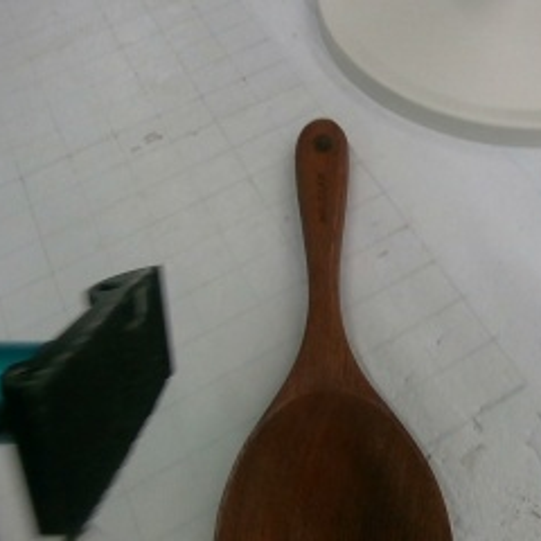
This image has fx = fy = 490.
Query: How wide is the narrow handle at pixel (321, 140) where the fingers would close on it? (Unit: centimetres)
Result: 1.6 centimetres or so.
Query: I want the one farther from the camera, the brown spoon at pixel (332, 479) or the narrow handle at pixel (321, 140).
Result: My answer is the narrow handle.
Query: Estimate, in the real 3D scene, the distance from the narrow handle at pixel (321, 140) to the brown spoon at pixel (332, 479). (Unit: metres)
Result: Best guess: 0.138 metres.
